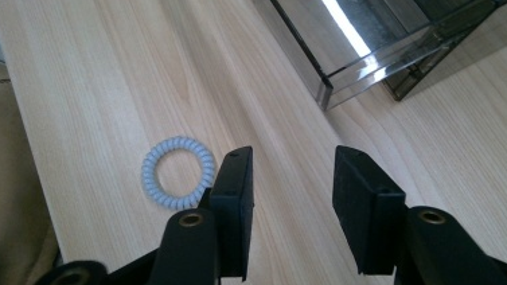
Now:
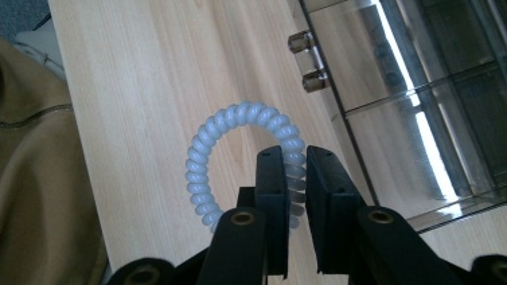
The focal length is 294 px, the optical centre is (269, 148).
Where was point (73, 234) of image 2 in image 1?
[15, 202]
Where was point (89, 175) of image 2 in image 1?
[28, 135]
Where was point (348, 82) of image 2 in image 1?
[285, 8]
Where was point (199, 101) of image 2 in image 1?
[138, 48]
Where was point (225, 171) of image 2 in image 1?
[171, 109]
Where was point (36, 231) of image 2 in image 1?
out of view
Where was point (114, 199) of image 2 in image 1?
[57, 155]
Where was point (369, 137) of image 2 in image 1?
[315, 54]
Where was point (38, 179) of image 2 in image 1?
out of view
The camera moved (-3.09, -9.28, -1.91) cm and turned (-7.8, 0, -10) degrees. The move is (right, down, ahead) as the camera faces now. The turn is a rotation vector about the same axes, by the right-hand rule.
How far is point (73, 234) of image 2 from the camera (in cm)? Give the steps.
Same point in image 1: (15, 202)
Lens distortion: small
Without the rotation = (15, 202) rotated by (7.8, 0, 10) degrees = (14, 117)
Disparity in y = 117 - 234 = -117 px
Pixels from centre = 117 - 148 = -31 px
Depth = (focal length * move down - pixels from centre * move ahead) / disparity = (294 * (-9.28) - (-31) * (-1.91)) / (-117) = (-2728.32 - 59.21) / (-117) = -2787.53 / (-117) = 23.8 cm
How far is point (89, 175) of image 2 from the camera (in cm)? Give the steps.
Same point in image 1: (28, 135)
Lens distortion: small
Without the rotation = (28, 135) rotated by (7.8, 0, 10) degrees = (31, 51)
Disparity in y = 51 - 175 = -124 px
Pixels from centre = 51 - 148 = -97 px
Depth = (focal length * move down - pixels from centre * move ahead) / disparity = (294 * (-9.28) - (-97) * (-1.91)) / (-124) = (-2728.32 - 185.27) / (-124) = -2913.59 / (-124) = 23.5 cm
